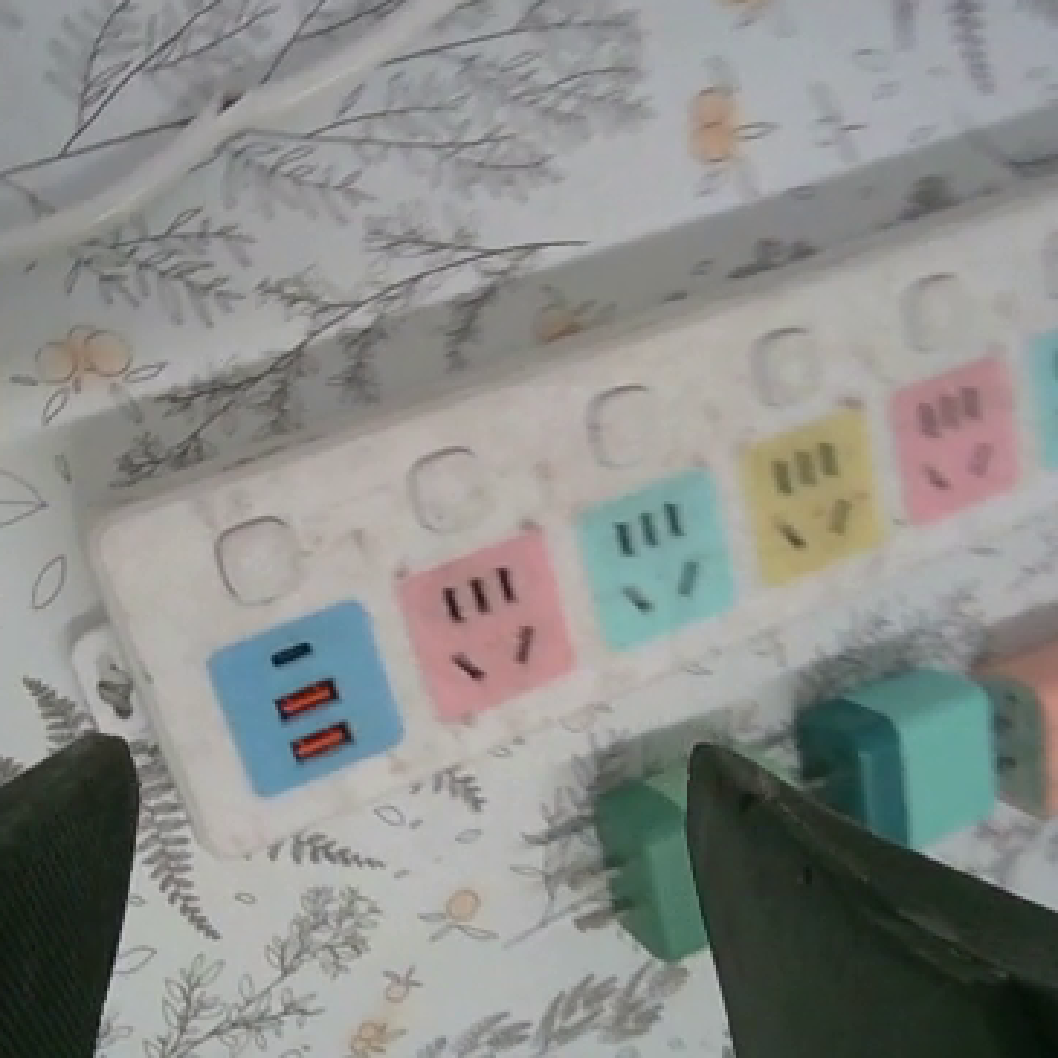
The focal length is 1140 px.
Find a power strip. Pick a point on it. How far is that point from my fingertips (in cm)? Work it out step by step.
Where the fingertips would meet: pixel (407, 763), depth ≈ 14.9 cm
Power strip: pixel (700, 543), depth ≈ 25.6 cm
Ahead = object depth − fingertip depth = 25.6 − 14.9 = 10.7 cm
Right of the fingertips ≈ 6.7 cm
Down from the fingertips ≈ -3.6 cm
Straight-line distance = √(ahead² + right² + down²) = √(10.7² + 6.7² + (-3.6)²) = 13.1 cm
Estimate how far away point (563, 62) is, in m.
0.254
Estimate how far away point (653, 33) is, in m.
0.258
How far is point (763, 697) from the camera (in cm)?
30.7
